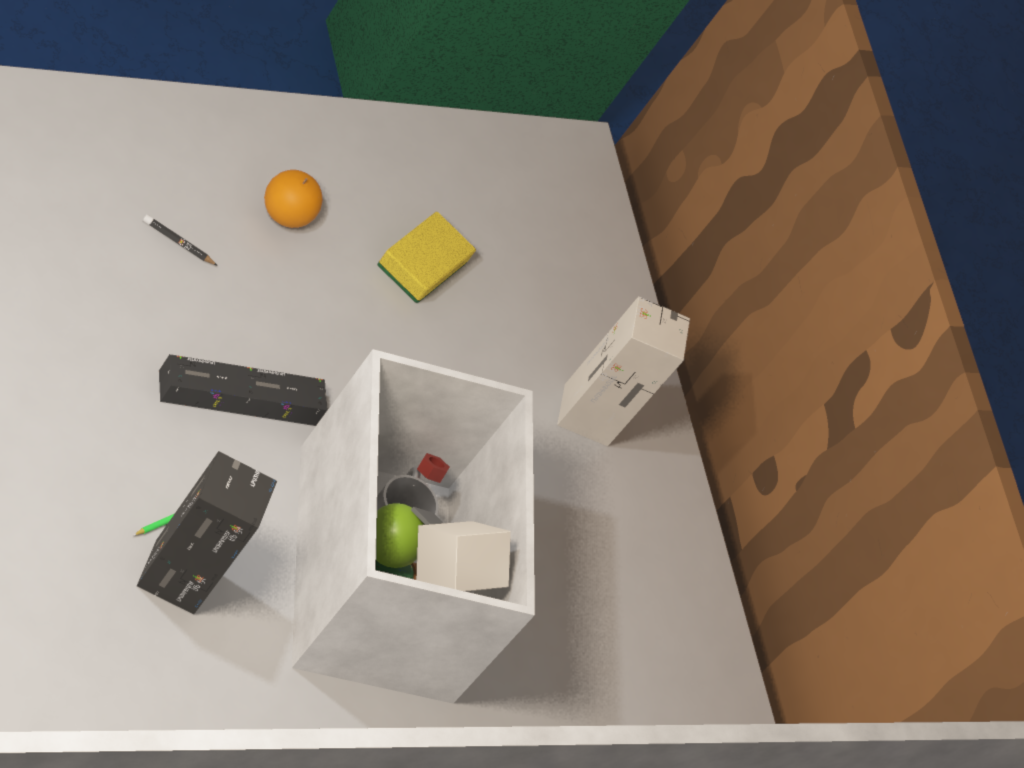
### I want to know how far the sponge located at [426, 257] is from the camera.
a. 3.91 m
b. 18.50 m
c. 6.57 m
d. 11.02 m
a

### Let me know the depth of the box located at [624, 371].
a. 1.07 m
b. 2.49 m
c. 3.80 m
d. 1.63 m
c

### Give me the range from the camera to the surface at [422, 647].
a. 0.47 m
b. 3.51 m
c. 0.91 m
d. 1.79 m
b

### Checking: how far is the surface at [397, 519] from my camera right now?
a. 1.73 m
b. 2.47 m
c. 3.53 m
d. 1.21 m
c

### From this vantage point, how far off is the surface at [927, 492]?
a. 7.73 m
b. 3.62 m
b

